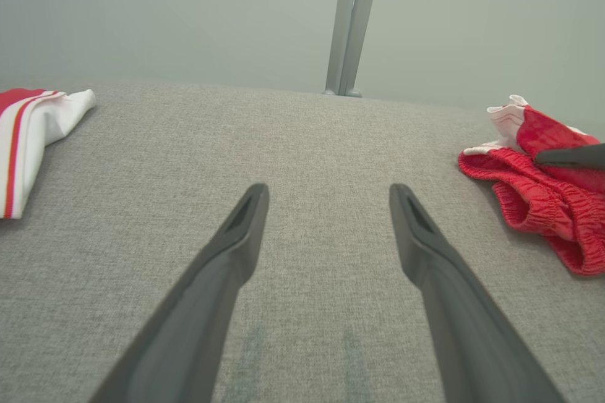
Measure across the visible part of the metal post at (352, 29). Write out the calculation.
Physical span ≈ 7.0 cm
Opposite edges: (333, 26), (365, 31)
Span in the image = √((365 - 333)² + (31 - 26)²) = 32 px
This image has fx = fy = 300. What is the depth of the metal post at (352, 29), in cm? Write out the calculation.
Distance from the camera = focal length × physical span / span in the image = 300 × 7.0 / 32 = 65.6 cm
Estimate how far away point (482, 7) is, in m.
0.63
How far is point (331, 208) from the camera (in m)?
0.22
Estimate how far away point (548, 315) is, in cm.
17.7
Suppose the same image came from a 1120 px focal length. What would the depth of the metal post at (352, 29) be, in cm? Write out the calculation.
Distance from the camera = focal length × physical span / span in the image = 1120 × 7.0 / 32 = 245.0 cm
